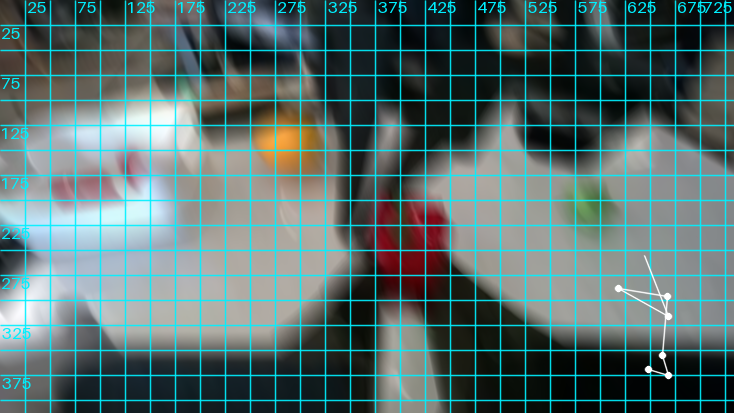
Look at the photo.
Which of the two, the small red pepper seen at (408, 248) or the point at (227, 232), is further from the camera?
That would be the point at (227, 232).
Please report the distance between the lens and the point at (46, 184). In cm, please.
41.4 centimetres from the camera.
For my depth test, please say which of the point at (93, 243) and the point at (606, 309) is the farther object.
I'd go with the point at (93, 243).
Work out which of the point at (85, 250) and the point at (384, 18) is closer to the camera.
It looks like the point at (384, 18) is nearer.
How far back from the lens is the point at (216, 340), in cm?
Depth: 28.3 centimetres.
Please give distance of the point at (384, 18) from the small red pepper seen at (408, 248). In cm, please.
It's about 8.0 centimetres.
